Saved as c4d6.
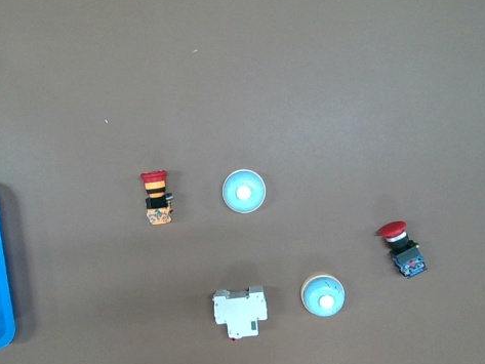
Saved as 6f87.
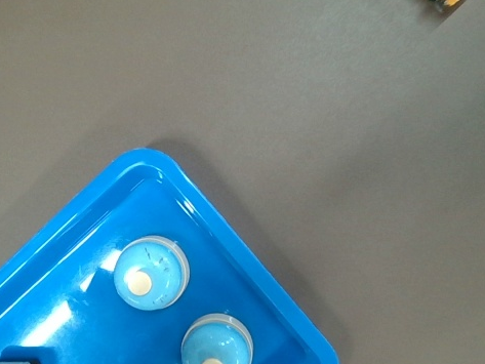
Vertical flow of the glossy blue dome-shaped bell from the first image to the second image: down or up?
down

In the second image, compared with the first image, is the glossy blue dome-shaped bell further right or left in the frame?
left

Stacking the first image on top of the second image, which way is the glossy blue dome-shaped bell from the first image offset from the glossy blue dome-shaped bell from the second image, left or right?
right

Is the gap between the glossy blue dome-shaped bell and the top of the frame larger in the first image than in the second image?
no

